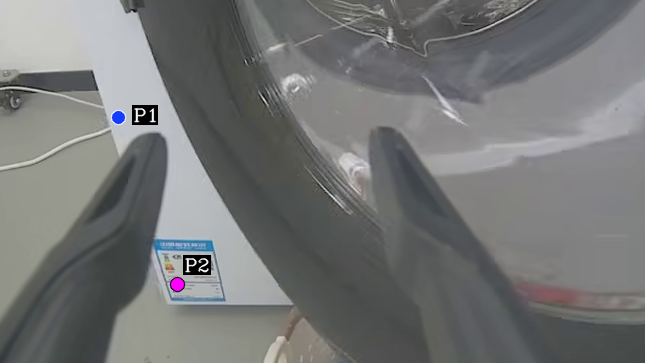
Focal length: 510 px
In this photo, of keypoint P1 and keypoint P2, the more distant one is keypoint P2.
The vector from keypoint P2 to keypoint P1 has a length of 24.2 centimetres.
